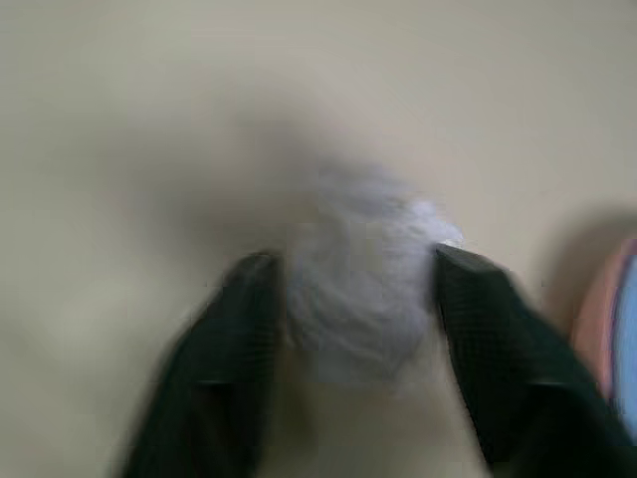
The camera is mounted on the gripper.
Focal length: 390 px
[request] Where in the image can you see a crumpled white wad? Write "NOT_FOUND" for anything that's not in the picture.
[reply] (363, 270)
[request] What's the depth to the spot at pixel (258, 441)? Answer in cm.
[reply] 7.1
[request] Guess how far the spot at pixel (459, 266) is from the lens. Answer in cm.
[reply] 8.2
